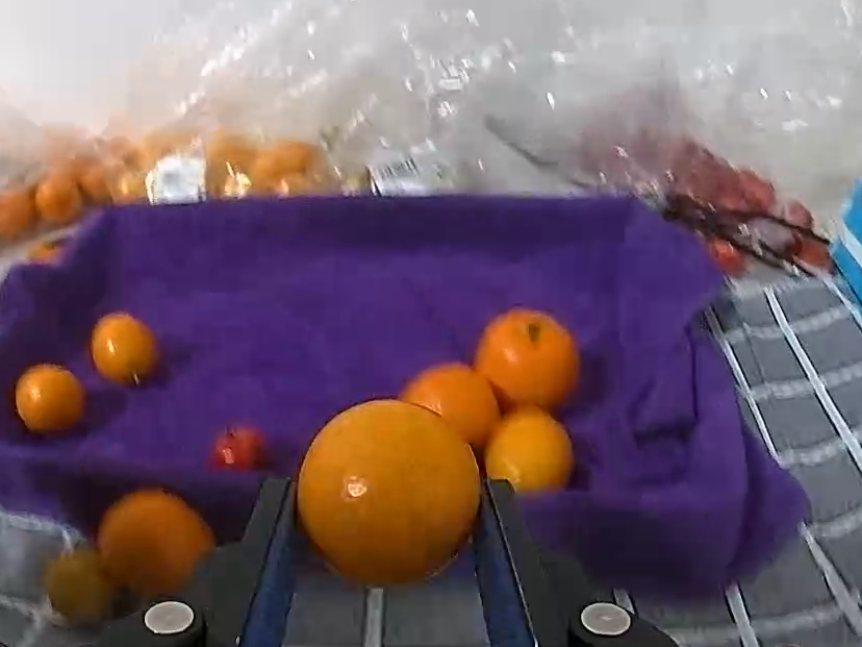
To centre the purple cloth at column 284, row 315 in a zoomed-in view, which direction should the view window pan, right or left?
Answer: Left.
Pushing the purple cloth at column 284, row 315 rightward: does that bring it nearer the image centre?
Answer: Yes.
